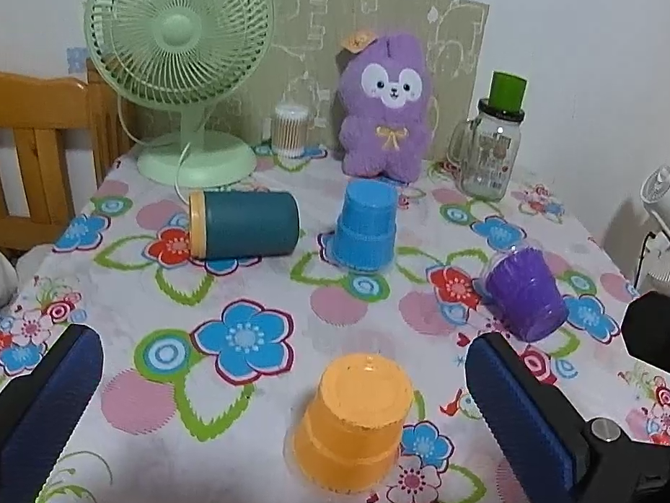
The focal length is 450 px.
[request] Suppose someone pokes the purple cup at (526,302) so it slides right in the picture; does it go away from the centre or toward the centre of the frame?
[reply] away from the centre
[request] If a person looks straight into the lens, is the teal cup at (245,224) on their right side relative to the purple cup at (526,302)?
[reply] yes
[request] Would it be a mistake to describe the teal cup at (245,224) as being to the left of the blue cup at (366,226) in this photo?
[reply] no
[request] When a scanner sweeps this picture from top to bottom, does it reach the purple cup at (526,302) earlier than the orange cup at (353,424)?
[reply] yes
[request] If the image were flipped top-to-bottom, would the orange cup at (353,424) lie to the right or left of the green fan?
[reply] right
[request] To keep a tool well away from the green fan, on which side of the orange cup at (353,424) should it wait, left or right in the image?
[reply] right
